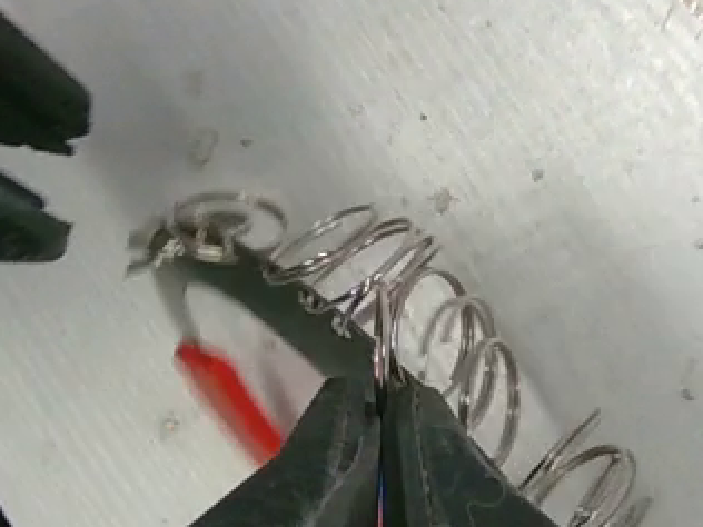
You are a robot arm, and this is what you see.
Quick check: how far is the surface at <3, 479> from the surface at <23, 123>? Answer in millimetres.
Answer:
136mm
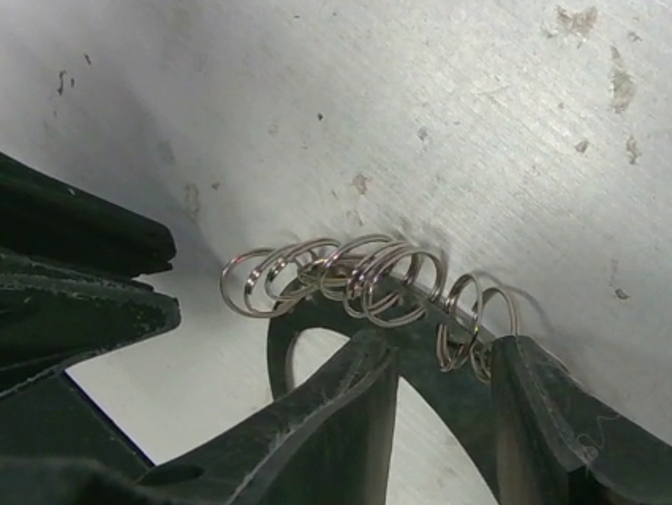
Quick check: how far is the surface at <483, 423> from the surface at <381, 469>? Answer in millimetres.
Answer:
57mm
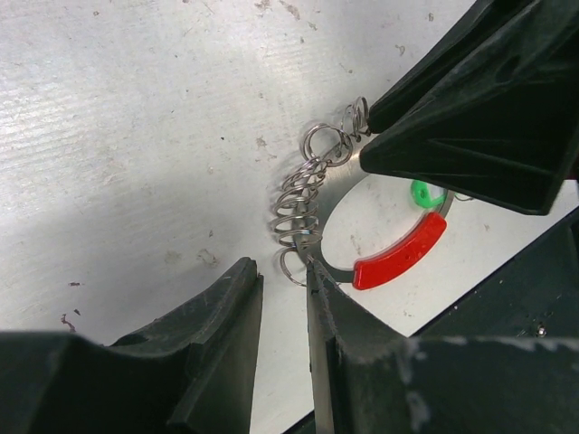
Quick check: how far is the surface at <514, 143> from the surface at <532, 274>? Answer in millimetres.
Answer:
240mm
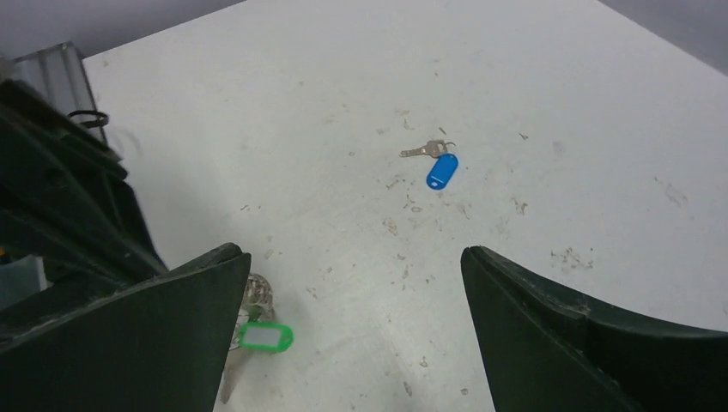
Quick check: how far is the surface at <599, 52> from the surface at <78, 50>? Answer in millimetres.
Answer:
750mm
